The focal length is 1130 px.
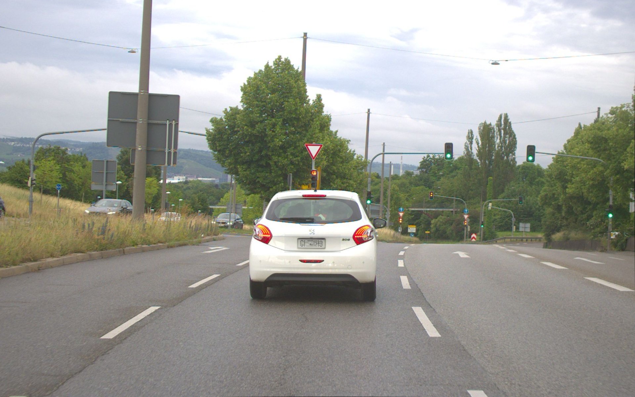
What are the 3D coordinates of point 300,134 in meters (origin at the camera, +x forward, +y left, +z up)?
(61.92, 0.79, 3.26)

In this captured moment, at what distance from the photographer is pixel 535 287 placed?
57.6 feet

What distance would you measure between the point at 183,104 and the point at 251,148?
26.3m

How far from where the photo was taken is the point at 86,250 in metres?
23.7

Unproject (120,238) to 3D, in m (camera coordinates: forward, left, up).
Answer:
(25.59, 4.40, -0.98)

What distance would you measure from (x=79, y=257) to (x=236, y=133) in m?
40.7

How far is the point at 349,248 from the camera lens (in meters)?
14.0

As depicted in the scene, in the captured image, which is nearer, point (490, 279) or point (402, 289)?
point (402, 289)

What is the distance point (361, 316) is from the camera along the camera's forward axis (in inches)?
512

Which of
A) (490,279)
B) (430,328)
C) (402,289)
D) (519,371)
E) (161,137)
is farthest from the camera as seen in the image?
(161,137)

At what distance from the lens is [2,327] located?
37.6ft

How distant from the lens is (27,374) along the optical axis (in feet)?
28.5

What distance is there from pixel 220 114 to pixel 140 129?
26.9 meters

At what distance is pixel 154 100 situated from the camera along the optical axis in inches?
1436

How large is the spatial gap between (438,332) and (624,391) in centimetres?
335

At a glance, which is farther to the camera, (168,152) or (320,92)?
(320,92)

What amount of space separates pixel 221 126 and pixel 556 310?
5005 centimetres

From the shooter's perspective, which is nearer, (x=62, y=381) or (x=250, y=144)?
(x=62, y=381)

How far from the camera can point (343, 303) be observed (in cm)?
1426

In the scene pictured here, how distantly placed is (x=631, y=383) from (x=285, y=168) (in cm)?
5300

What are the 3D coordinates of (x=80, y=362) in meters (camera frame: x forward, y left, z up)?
(9.25, 1.91, -1.36)

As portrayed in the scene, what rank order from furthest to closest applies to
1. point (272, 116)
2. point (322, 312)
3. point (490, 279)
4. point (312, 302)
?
point (272, 116) > point (490, 279) > point (312, 302) > point (322, 312)

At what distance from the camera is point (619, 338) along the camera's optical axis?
1135 cm
